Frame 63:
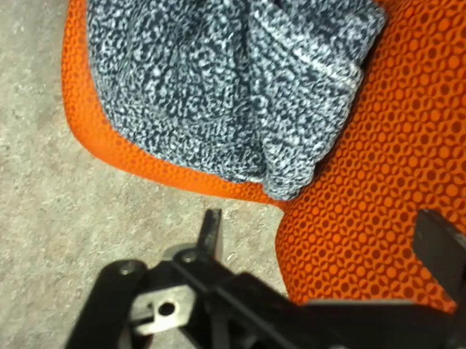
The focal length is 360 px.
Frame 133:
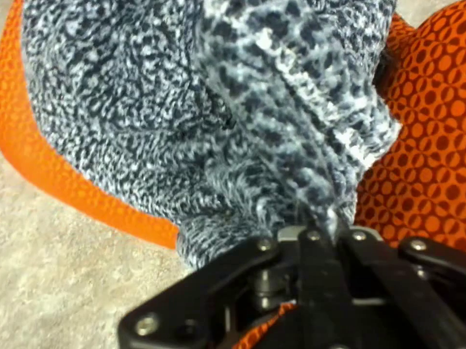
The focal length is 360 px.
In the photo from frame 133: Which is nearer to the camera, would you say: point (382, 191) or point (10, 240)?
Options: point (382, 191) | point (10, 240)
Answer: point (382, 191)
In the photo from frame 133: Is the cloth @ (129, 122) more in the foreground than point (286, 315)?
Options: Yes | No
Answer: No
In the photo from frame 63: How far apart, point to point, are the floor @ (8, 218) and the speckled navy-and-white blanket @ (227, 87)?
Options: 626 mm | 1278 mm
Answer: 1278 mm
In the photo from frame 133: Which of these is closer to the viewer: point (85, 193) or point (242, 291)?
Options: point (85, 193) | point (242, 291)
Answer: point (242, 291)
